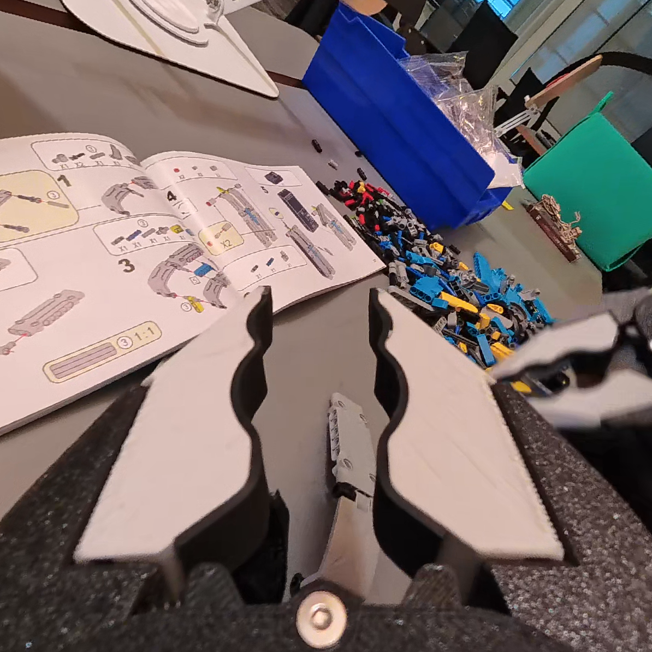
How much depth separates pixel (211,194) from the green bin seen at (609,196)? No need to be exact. Approx. 98 centimetres
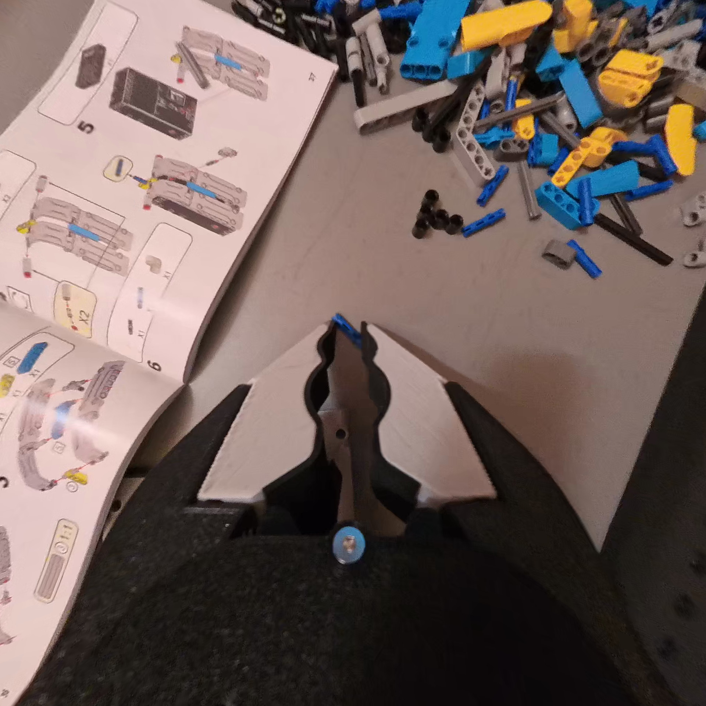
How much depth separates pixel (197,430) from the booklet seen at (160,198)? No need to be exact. Approx. 7 centimetres
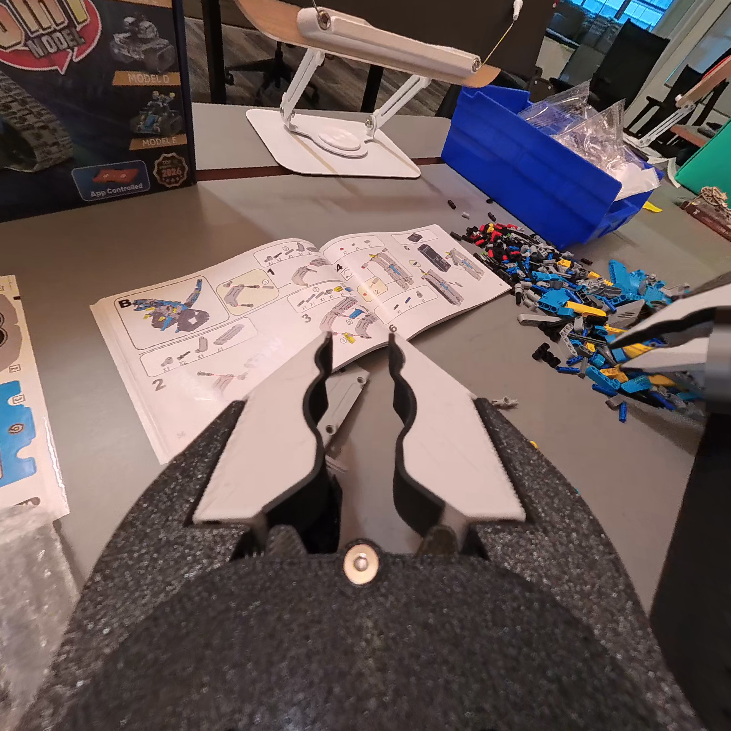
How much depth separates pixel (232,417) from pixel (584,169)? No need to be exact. Approx. 30 centimetres
